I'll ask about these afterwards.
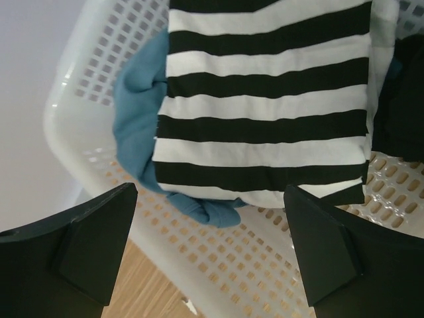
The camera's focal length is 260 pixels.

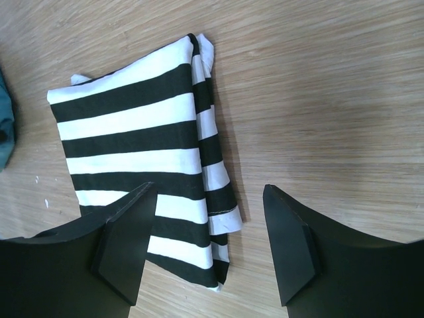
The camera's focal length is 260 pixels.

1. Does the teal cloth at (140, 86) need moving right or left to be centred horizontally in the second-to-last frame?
right
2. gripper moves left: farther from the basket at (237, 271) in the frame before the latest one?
yep
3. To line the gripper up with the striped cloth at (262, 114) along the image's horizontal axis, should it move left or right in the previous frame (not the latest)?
right
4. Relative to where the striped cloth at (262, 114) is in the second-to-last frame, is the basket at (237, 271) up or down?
down
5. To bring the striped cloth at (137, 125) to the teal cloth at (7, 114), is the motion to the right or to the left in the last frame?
left
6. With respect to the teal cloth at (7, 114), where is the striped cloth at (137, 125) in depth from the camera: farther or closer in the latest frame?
closer
